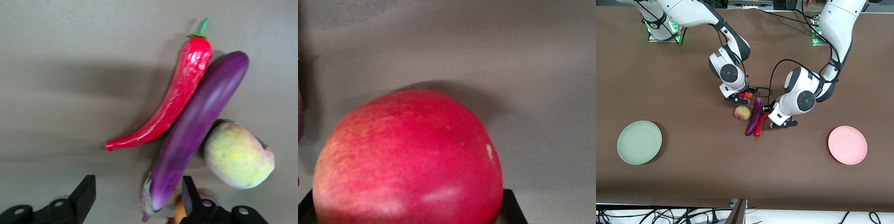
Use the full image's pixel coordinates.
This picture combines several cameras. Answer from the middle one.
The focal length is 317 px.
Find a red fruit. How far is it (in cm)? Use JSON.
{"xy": [409, 181], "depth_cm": 10.9}
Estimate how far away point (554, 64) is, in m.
0.149
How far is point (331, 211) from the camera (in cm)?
11.4
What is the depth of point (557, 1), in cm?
13.8
